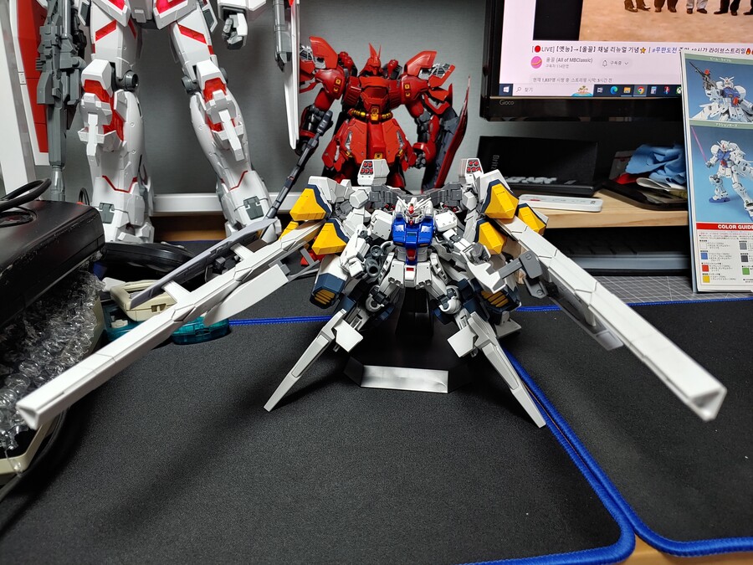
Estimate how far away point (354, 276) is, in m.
0.28
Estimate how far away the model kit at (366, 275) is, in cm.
36.0
